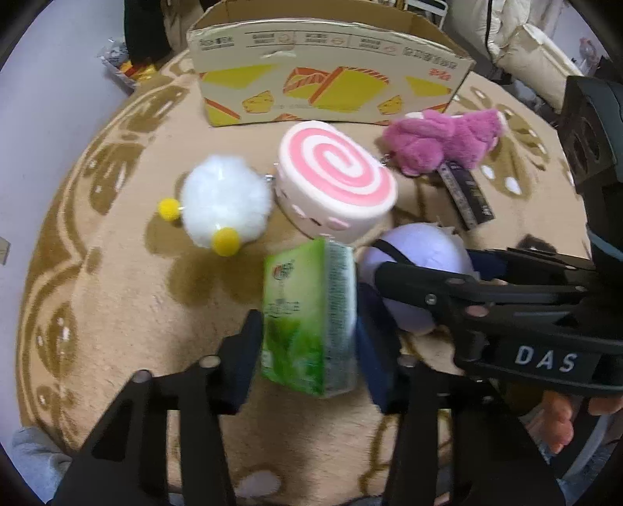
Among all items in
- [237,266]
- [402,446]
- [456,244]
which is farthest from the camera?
[237,266]

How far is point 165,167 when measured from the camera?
0.605 feet

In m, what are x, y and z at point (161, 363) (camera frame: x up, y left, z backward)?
(-0.073, 0.099, -0.127)

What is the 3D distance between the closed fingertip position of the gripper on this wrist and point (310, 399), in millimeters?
57

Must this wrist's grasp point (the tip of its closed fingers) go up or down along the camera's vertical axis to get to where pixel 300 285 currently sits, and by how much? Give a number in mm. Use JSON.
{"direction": "up", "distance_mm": 19}

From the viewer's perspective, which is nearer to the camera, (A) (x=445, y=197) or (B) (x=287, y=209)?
(B) (x=287, y=209)

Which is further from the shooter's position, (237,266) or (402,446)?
(237,266)

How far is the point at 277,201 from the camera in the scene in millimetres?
173

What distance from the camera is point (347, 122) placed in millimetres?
220

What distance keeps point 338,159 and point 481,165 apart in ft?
0.726

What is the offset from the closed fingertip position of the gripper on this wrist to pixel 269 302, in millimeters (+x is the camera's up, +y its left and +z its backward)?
(8, 21, -1)

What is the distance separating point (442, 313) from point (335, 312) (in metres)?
0.046

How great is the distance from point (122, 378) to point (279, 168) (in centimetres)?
18.4

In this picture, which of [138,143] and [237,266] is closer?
[237,266]

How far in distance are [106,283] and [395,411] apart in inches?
8.15

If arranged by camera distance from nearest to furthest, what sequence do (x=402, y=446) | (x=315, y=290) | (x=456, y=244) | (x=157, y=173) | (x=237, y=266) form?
(x=402, y=446) → (x=315, y=290) → (x=456, y=244) → (x=237, y=266) → (x=157, y=173)

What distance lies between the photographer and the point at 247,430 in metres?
0.119

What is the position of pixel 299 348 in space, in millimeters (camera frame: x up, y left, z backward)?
(-44, 4, -106)

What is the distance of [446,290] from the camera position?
0.083 metres

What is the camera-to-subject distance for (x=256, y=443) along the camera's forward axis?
116mm

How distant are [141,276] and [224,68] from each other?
175mm

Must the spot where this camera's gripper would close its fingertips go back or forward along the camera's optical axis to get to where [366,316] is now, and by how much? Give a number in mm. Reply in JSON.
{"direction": "back", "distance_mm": 23}

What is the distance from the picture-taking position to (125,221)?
0.530 feet

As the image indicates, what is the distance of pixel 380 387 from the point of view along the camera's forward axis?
0.232ft

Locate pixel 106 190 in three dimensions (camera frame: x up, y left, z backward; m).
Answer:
(0.069, 0.217, -0.183)

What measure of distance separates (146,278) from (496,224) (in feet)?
1.059

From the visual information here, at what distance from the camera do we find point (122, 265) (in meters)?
0.147
